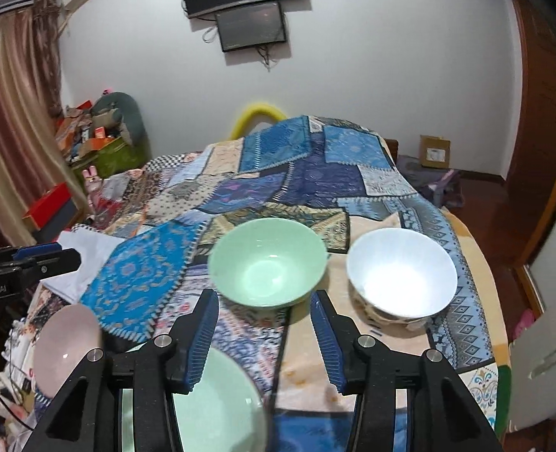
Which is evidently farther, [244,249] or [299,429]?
[244,249]

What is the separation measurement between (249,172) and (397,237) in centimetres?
53.5

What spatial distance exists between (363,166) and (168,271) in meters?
0.51

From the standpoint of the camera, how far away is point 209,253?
0.35 meters

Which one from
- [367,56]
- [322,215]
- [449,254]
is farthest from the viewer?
[367,56]

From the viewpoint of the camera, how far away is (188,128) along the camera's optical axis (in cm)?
150.2

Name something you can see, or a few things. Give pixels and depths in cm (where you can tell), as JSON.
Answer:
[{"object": "dark screen", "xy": [252, 25]}, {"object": "green plate", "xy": [215, 410], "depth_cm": 16.7}, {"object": "pink plate", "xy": [66, 345]}]

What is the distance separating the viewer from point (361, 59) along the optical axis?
3.645ft

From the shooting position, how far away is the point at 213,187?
2.100ft

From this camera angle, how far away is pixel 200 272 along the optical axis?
322 millimetres

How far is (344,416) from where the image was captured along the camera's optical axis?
0.531 feet

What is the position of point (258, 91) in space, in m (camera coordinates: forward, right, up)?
(1.318, -0.108, 0.849)

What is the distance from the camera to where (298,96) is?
1.32 metres

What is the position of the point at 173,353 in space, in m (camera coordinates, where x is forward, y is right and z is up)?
(0.066, -0.035, -0.043)

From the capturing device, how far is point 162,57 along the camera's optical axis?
1.15 meters

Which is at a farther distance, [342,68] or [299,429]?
[342,68]

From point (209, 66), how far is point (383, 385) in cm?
164.2

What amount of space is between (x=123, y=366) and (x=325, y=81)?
154.5 centimetres
